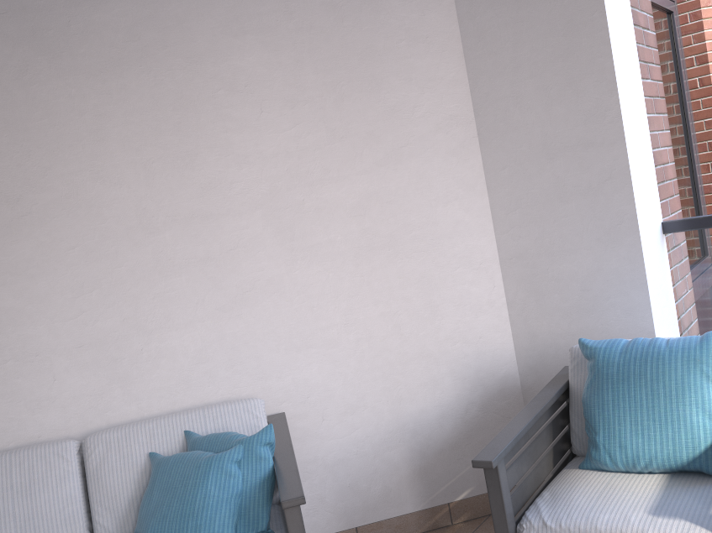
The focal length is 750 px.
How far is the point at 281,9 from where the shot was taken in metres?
2.92

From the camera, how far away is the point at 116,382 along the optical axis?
289 cm

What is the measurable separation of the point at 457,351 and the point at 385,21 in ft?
4.50

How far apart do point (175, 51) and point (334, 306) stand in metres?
1.15

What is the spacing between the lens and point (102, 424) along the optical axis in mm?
2886

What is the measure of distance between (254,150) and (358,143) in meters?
0.41

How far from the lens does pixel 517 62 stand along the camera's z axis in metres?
2.91

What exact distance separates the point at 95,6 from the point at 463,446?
225 centimetres

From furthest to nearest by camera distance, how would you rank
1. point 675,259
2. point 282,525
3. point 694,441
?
point 675,259
point 282,525
point 694,441

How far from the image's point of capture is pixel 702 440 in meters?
2.14

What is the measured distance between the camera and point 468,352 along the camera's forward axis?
3.10m

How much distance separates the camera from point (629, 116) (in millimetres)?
2782

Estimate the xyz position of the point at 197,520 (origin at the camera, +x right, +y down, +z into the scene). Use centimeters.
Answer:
(-49, 79, 233)

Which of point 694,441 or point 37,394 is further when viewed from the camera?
point 37,394

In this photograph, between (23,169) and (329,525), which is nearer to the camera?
(23,169)

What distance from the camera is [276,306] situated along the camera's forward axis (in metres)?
2.97

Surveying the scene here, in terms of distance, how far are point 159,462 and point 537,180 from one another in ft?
5.79

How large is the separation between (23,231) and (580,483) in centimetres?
216

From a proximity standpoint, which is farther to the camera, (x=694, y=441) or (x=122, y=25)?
(x=122, y=25)

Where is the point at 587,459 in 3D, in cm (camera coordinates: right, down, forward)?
(75, 63, 239)

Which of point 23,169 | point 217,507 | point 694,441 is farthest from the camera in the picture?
point 23,169

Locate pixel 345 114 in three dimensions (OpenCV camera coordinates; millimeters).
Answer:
(-39, -604, 2972)

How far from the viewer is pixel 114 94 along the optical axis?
284 centimetres
